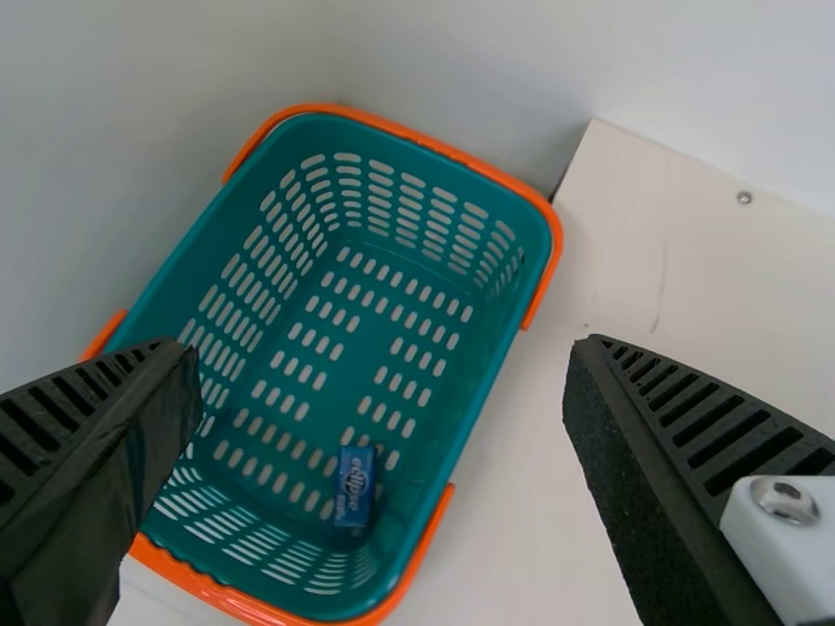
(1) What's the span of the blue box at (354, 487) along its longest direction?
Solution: My estimate is 3.0 inches.
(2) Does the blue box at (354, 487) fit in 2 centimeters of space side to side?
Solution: nope
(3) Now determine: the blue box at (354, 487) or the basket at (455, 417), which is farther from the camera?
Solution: The blue box is deeper.
